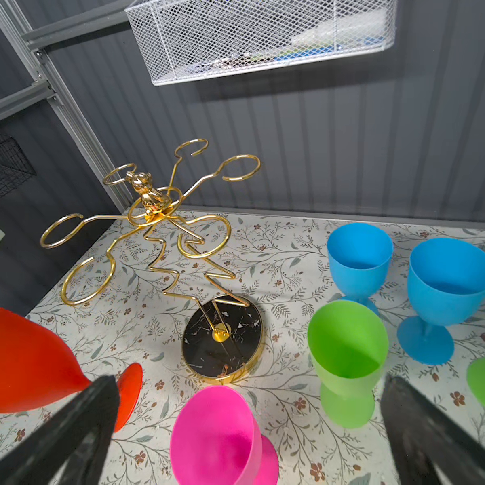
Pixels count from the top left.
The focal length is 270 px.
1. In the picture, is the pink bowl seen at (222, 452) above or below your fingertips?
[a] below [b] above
a
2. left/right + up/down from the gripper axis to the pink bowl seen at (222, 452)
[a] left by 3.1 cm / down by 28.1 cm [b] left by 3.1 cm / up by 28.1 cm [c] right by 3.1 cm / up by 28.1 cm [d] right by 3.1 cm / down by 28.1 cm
a
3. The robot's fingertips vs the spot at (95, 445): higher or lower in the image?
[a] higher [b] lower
a
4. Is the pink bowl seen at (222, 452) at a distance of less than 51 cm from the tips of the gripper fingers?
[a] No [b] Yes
b
